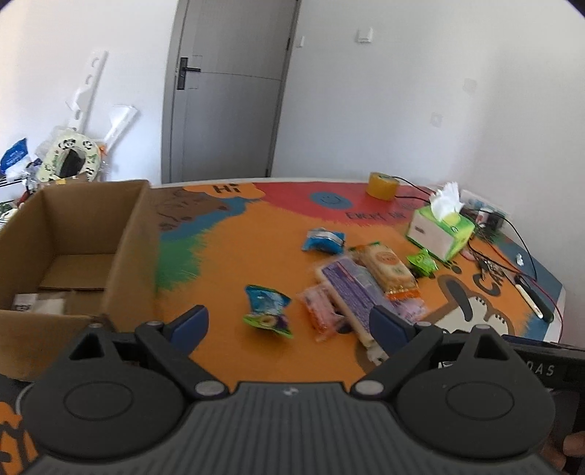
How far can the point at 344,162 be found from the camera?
1.36 m

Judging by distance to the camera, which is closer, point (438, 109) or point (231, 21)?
point (438, 109)

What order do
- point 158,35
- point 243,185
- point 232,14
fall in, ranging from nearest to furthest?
point 243,185 < point 158,35 < point 232,14

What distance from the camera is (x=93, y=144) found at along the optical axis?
1.16 m

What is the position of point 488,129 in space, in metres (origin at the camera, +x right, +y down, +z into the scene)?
(0.657, -0.381, 0.668)

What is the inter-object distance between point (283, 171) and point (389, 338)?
1.95 meters

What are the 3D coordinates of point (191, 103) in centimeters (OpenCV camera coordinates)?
(-67.2, -95.9, 158.8)

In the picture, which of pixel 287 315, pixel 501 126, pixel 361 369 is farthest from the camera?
pixel 501 126

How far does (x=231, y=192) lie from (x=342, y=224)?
0.744 feet

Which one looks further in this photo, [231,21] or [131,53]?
[231,21]

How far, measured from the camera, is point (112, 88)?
1256 millimetres

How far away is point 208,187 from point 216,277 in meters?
0.28

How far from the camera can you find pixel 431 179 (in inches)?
36.28

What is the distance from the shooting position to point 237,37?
1452mm

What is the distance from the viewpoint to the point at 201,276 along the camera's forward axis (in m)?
0.31

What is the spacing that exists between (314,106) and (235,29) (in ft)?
2.70

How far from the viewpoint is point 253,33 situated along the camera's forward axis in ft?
4.84

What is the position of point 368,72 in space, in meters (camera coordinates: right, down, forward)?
(0.377, -0.830, 1.089)

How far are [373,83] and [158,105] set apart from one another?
1.33 m

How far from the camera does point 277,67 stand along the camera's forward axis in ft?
5.59

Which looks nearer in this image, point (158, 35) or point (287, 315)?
point (287, 315)

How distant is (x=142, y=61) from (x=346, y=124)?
1.35 m

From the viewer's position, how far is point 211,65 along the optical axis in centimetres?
149.7
